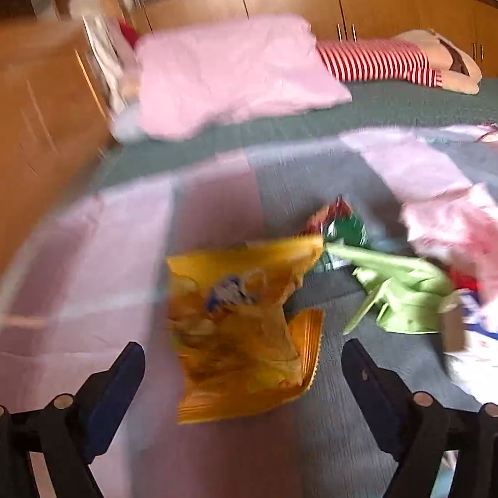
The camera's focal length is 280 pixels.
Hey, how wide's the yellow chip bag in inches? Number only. 3.6
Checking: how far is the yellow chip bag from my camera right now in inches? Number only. 6.7
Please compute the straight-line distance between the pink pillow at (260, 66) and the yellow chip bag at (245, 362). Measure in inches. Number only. 23.8
